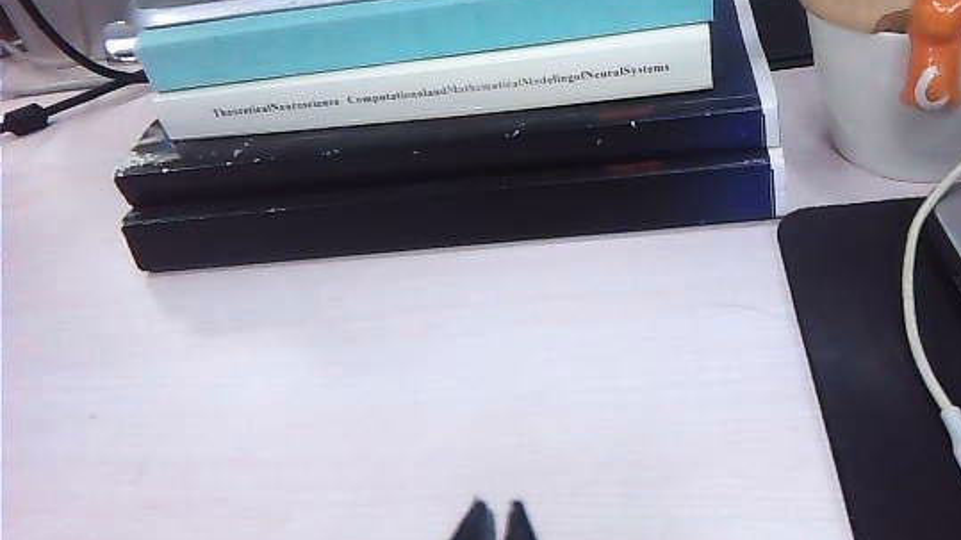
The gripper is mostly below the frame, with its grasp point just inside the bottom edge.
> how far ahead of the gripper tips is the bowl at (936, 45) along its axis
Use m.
0.222 m more.
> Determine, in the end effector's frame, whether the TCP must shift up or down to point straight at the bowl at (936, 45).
It's down in the gripper's frame.
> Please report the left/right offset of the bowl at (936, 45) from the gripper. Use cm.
About 13.3 cm right.
